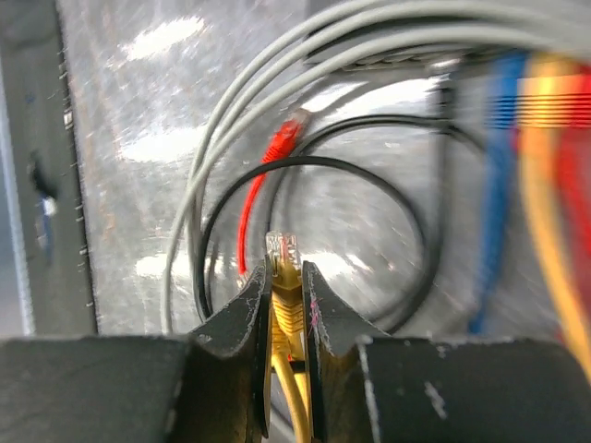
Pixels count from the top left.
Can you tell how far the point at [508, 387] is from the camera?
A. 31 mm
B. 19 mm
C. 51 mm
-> A.
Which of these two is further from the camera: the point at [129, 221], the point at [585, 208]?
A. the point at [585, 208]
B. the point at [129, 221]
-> B.
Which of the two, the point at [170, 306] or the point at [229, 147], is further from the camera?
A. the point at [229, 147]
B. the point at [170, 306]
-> B.
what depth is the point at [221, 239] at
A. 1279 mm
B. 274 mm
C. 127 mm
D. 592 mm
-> B.
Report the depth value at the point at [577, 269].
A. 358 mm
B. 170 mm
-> B.
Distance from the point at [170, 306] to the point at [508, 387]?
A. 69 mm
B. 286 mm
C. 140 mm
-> B.
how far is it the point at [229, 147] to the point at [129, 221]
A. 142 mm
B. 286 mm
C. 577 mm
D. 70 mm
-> A.
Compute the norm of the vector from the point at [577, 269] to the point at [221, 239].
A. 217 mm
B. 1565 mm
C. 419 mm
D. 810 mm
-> A.
